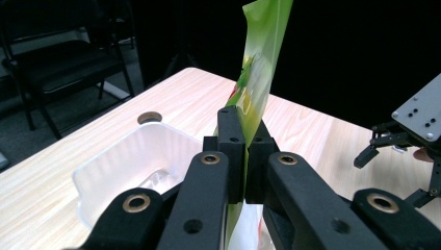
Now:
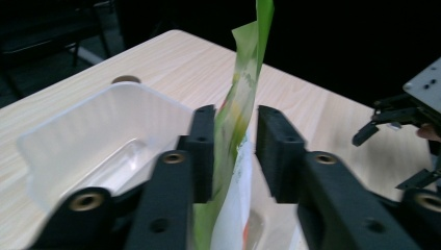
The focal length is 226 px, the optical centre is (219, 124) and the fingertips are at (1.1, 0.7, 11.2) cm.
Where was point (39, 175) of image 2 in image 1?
[85, 201]
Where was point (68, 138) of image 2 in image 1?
[107, 170]
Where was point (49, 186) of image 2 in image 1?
[92, 210]
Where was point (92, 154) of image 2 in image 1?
[124, 183]
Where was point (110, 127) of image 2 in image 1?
[139, 160]
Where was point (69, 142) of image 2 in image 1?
[108, 173]
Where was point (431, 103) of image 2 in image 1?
[415, 129]
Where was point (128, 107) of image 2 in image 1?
[153, 142]
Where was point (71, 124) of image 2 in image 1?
[110, 159]
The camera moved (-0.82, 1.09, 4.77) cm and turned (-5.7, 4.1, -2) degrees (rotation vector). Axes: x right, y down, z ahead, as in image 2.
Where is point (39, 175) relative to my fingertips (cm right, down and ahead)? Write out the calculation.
In image 1: (85, 201)
Lens distortion: small
With the camera's turn undone = (85, 201) rotated by (5.7, -4.1, 2) degrees = (64, 175)
Parallax in x = 64 - 39 = 25 px
Pixels from centre = 64 - 219 = -155 px
Depth = (focal length * move right - pixels from centre * move ahead) / parallax = (226 * (-0.82) - (-155) * 4.77) / 25 = (-185.32 - (-739.35)) / 25 = 554.03 / 25 = 22.2 cm
Right of the camera ~ -17.9 cm
Down from the camera ~ 5.1 cm
Offset = (right, down, depth) - fingertips = (-17.9, 5.1, 22.2) - (1.1, 0.7, 11.2) = (-19.0, 4.4, 11.0) cm
If I closed now, would that point be between the fingertips? no
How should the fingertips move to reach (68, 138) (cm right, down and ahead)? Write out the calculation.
In image 1: (107, 170)
Lens distortion: small
With the camera's turn undone = (107, 170) rotated by (5.7, -4.1, 2) degrees = (87, 144)
Parallax in x = 87 - 68 = 19 px
Pixels from centre = 87 - 219 = -132 px
Depth = (focal length * move right - pixels from centre * move ahead) / parallax = (226 * (-0.82) - (-132) * 4.77) / 19 = (-185.32 - (-629.64)) / 19 = 444.32 / 19 = 23.4 cm
Right of the camera ~ -15.8 cm
Down from the camera ~ 1.4 cm
Offset = (right, down, depth) - fingertips = (-15.8, 1.4, 23.4) - (1.1, 0.7, 11.2) = (-16.9, 0.7, 12.2) cm
If I closed now, would that point be between the fingertips? no
